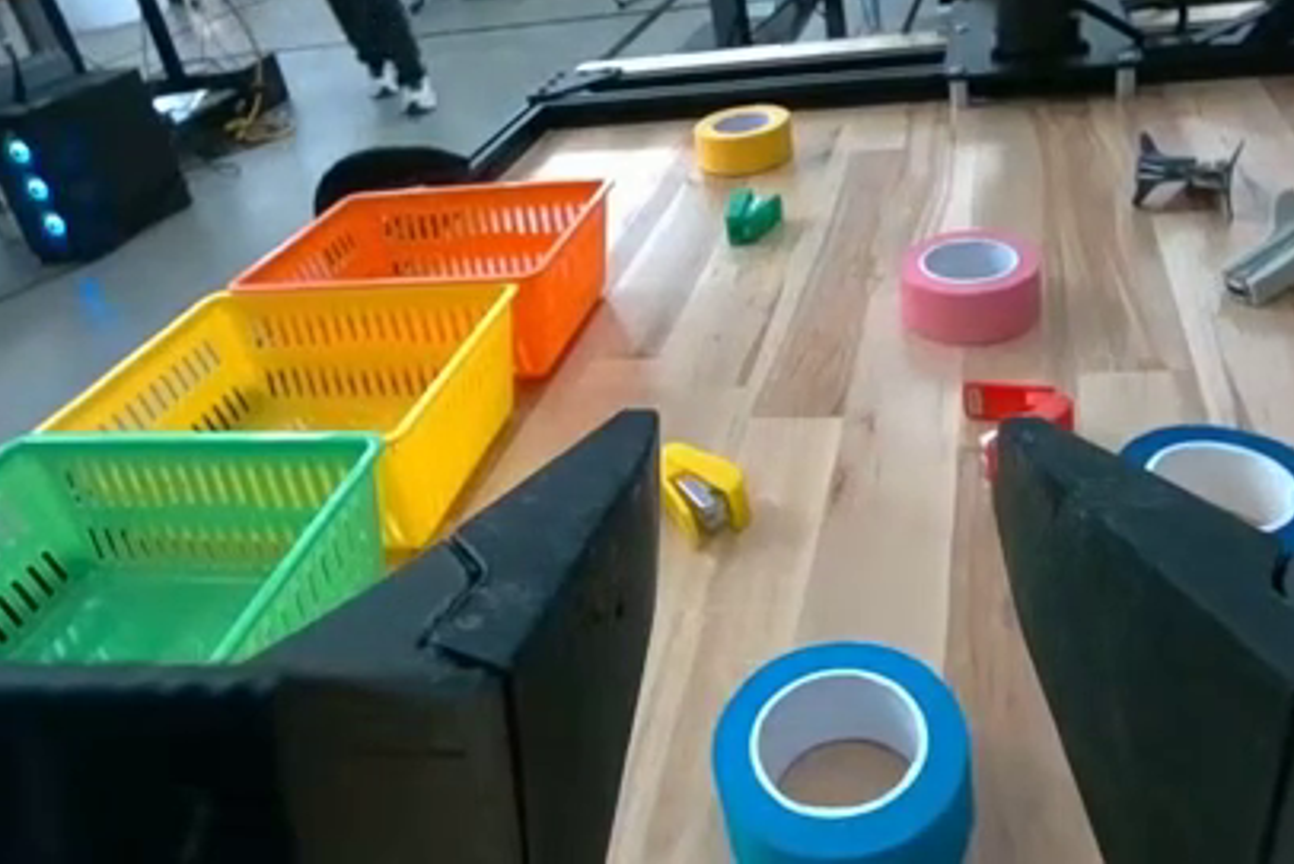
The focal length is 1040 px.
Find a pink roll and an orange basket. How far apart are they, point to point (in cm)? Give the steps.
Pink roll: at (973, 269), depth ≈ 46.4 cm
Orange basket: at (508, 231), depth ≈ 53.7 cm
Gap in the image plane ≈ 22.6 cm
Depth gap = 53.7 - 46.4 = 7.3 cm
Distance = sqrt(gap in the image plane^2 + depth gap^2) = sqrt(22.6^2 + 7.3^2) = 23.7 cm
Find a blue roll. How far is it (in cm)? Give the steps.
Position in the image: (846, 690)
Edge pixels: (715, 754), (967, 754)
Apparent size = 967 - 715 = 252 px
True size ≈ 5.9 cm
Depth = focal length * true size / apparent size = 1040 * 5.9 / 252 = 24.3 cm
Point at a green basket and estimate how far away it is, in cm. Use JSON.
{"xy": [132, 546], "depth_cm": 37.0}
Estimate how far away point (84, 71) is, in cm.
335.9
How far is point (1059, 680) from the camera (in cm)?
8.9
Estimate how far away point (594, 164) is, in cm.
71.8
